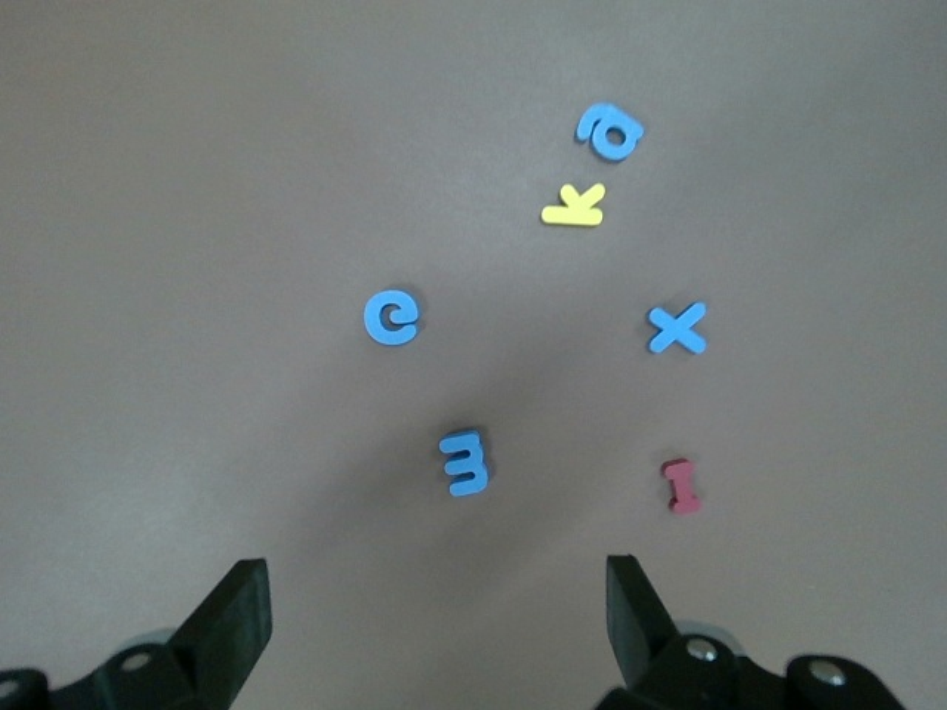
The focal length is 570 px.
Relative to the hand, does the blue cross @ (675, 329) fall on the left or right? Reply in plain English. Relative to the gripper, the blue cross @ (675, 329) is on the right.
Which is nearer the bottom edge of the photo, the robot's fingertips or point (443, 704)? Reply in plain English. Point (443, 704) is nearer the bottom of the photo than the robot's fingertips.
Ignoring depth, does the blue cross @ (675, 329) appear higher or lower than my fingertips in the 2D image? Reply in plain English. In the 2D image, the blue cross @ (675, 329) appears higher than the fingertips.
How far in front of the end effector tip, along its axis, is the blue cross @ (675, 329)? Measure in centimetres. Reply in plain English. Along the gripper's pointing direction, the blue cross @ (675, 329) lies ahead of the fingertips by 16.6 centimetres.
